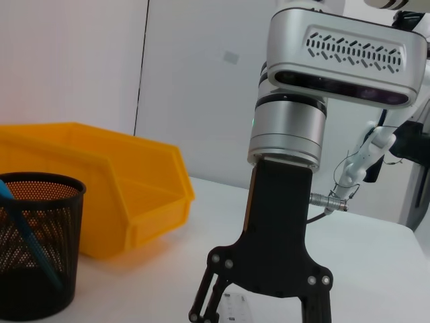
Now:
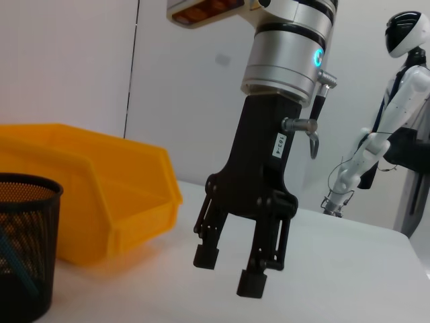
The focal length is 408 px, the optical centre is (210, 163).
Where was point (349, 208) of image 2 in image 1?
[354, 200]
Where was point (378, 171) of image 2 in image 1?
[384, 164]
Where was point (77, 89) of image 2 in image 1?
[90, 87]
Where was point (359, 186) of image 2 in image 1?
[364, 180]
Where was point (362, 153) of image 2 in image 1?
[368, 146]
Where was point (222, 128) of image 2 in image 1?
[230, 125]
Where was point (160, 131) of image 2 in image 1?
[169, 127]
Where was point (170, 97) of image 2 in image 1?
[179, 94]
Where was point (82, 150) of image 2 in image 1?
[97, 148]
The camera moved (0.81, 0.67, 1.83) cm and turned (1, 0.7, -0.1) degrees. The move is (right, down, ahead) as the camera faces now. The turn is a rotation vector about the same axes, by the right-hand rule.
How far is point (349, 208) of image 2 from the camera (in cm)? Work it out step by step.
In image 1: (354, 200)
Lens distortion: small
With the camera's turn undone = (354, 200) rotated by (-1, -0.7, 0.1) degrees = (349, 207)
Disparity in y = 207 - 208 = -1 px, too small to triangulate
Depth ≈ 233.3 cm
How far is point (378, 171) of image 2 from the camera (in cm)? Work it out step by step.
In image 1: (384, 164)
Lens distortion: small
With the camera's turn undone = (384, 164) rotated by (-1, -0.7, 0.1) degrees = (378, 171)
Disparity in x = 378 - 378 = 0 px, too small to triangulate
Depth ≈ 225.4 cm
